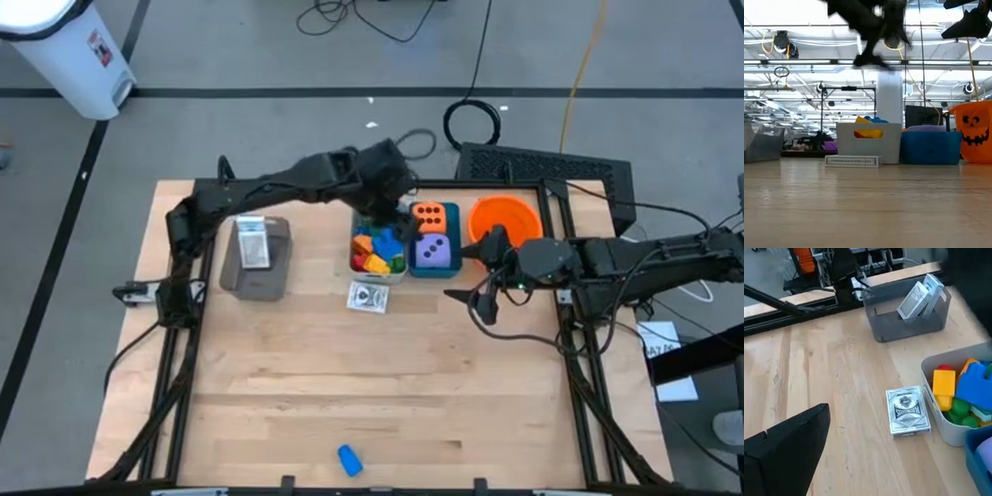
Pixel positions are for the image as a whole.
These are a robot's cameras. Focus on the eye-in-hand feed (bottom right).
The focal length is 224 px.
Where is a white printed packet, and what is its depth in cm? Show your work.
Location: (908, 411)
Opposite edges: (888, 413), (925, 407)
Apparent span = √((925 − 888)² + (413 − 407)²) = 37 px
True span ≈ 6.5 cm
Depth = focal length × true span / apparent span = 224 × 6.5 / 37 = 39.4 cm
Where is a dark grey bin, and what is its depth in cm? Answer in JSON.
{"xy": [904, 323], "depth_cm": 51.6}
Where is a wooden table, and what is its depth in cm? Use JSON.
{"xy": [805, 386], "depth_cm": 47.8}
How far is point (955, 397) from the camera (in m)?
0.325
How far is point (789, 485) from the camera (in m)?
0.072
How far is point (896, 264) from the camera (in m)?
2.193
